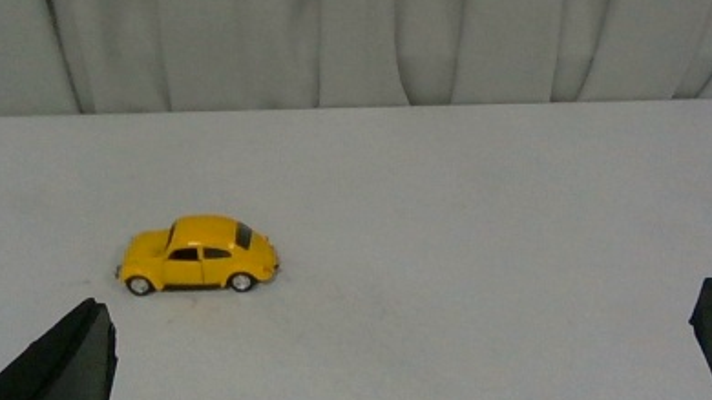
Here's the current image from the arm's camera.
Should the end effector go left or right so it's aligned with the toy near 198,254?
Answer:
The toy near 198,254? left.
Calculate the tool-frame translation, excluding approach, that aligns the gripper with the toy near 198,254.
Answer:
It's 8.1 centimetres left and 21.8 centimetres down.
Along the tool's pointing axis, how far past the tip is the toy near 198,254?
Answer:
Roughly 28.1 centimetres.
